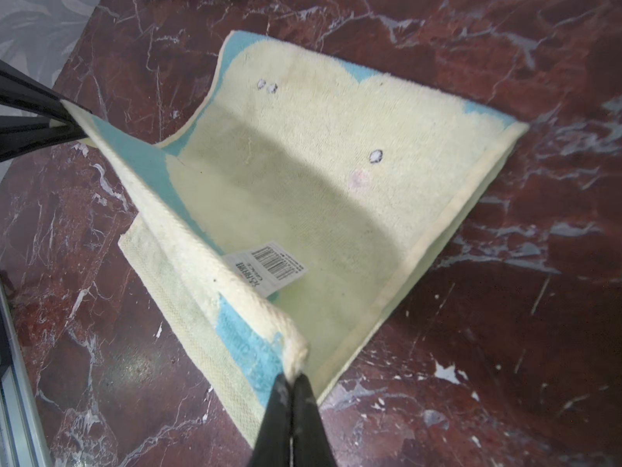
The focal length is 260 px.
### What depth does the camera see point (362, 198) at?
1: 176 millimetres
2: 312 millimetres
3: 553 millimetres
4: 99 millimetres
1: 176 millimetres

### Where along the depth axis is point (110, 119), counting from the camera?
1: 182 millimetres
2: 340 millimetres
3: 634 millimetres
2: 340 millimetres

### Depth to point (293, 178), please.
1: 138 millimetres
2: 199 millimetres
2: 199 millimetres

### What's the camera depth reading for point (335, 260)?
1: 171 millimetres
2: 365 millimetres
1: 171 millimetres

